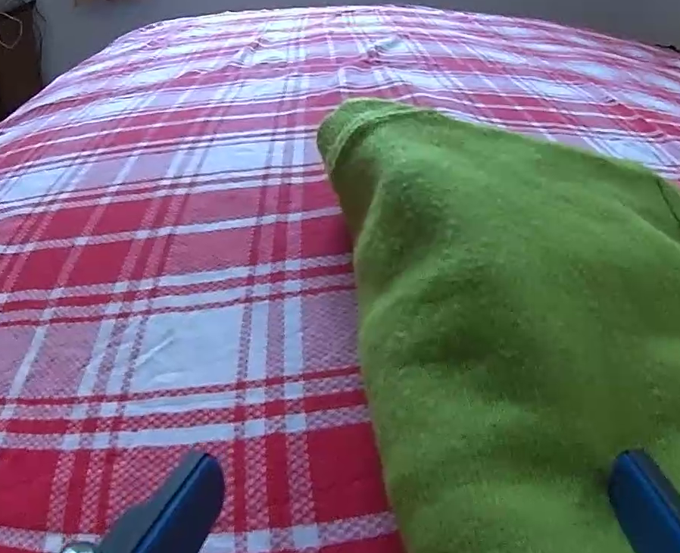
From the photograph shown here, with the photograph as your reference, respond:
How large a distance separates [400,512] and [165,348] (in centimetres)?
11.2

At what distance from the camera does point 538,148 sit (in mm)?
196

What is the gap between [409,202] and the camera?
6.12 inches

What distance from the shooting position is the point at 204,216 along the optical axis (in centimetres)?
24.3

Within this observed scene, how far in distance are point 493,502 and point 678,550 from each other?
0.041 metres

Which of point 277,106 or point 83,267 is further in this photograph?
point 277,106

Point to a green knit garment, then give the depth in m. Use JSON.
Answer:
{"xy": [545, 336], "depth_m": 0.113}

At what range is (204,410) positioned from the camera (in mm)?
148

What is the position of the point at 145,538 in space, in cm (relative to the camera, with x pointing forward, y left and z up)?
(7.2, 3.9, -4.8)

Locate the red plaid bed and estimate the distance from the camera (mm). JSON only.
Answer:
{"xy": [137, 229], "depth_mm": 236}

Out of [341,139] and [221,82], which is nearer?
[341,139]

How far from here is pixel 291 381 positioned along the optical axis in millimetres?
158

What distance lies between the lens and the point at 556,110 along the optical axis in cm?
39.0

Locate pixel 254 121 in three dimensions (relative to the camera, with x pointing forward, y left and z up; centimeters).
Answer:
(35.3, 7.0, 12.3)

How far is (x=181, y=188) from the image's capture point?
0.269 meters

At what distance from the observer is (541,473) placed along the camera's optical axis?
9.0cm

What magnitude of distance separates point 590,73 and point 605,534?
2.155 ft

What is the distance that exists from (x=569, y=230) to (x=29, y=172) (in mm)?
383

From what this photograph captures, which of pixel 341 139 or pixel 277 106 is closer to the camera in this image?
pixel 341 139
